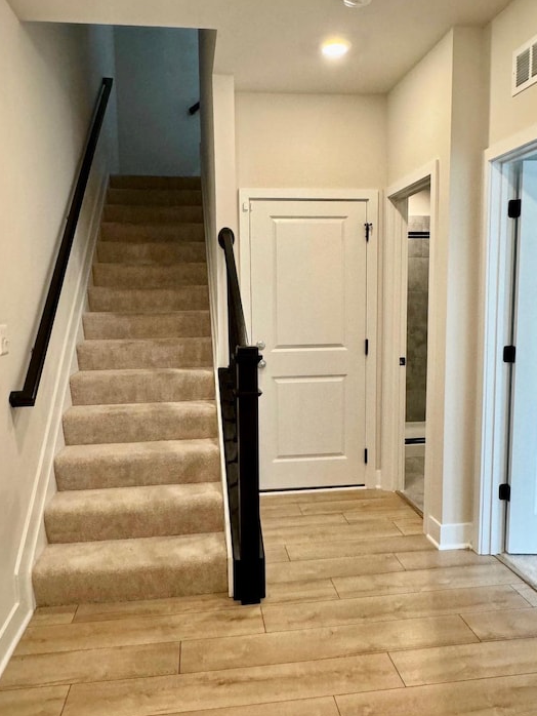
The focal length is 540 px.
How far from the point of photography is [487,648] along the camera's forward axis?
2.06m

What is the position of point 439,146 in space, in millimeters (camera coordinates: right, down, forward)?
(881, -1093, 2816)

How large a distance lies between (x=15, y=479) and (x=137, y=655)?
0.85 m

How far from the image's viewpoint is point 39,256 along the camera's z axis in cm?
265

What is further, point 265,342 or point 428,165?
point 265,342

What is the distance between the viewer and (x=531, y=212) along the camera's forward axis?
8.57 ft

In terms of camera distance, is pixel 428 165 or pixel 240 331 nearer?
pixel 240 331

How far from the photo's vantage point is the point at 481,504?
2794 mm

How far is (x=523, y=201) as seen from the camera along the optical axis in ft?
8.56

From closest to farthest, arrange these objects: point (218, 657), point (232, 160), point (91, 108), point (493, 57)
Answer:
point (218, 657) < point (493, 57) < point (232, 160) < point (91, 108)

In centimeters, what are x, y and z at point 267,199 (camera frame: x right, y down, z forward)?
(0, -101, 346)

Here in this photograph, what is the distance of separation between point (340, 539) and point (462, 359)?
117cm

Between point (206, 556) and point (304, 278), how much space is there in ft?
6.15

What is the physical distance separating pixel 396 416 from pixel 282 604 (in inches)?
64.8

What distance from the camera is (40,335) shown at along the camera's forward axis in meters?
2.40

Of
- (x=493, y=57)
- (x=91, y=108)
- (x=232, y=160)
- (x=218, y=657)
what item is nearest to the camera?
(x=218, y=657)

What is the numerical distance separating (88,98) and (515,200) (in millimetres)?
3131

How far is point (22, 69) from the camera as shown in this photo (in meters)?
2.47

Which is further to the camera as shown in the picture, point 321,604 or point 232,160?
point 232,160

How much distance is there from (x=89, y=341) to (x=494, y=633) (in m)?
2.70

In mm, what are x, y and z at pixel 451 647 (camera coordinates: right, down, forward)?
(698, 1105, 2068)

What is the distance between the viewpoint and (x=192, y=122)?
5.75m

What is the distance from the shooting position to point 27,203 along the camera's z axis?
8.15 feet
